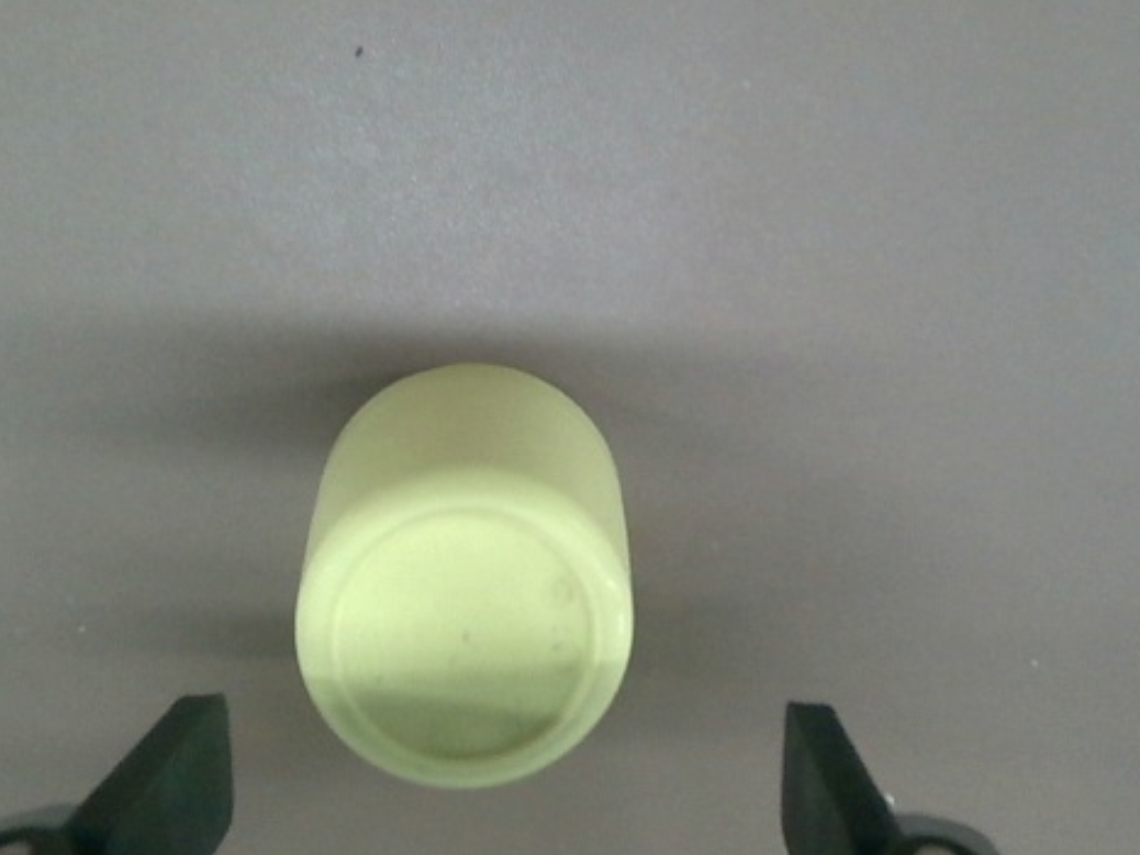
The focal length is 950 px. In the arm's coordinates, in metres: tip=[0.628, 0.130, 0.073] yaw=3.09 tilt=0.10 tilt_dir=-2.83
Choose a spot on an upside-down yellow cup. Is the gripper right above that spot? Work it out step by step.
Upside-down yellow cup: at (468, 573)
Where the gripper would land: (516, 724)
Error right in the image ~ -0.007 m
Error up in the image ~ 0.029 m
Image right, in the arm's axes = (cos(yaw), sin(yaw)) = (cos(3.09), sin(3.09)) = (-0.999, 0.052)
Image up, in the arm's axes = (-sin(yaw), cos(yaw)) = (-0.052, -0.999)
Move = error right * image right + error up * image up = -0.007 * (-0.999, 0.052) + 0.029 * (-0.052, -0.999) = (0.005, -0.029) m
Goal = tip + move = (0.628, 0.130) + (0.005, -0.029) = (0.633, 0.101) m
Length of the move = sqrt(0.005**2 + (-0.029)**2) = 0.029 m
Lined up (within 0.02 m)? 0.029 >= 0.02, so no
